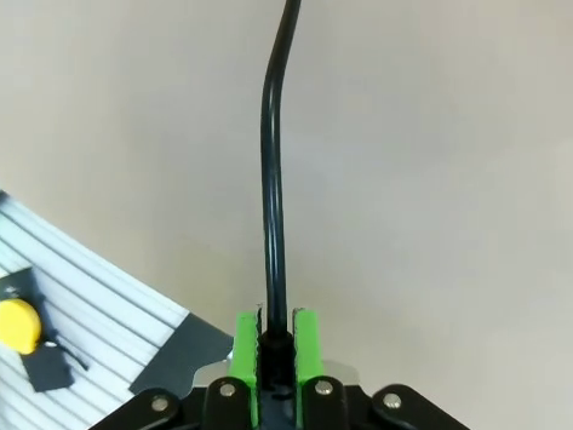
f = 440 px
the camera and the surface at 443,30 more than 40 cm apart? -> no
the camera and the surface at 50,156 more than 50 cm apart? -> no
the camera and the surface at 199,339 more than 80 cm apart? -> no
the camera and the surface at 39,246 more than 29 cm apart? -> yes
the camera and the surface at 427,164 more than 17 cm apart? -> yes
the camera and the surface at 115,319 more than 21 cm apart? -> yes
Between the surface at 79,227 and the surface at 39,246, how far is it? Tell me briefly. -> The Euclidean distance from the surface at 39,246 to the surface at 79,227 measures 20.2 cm.
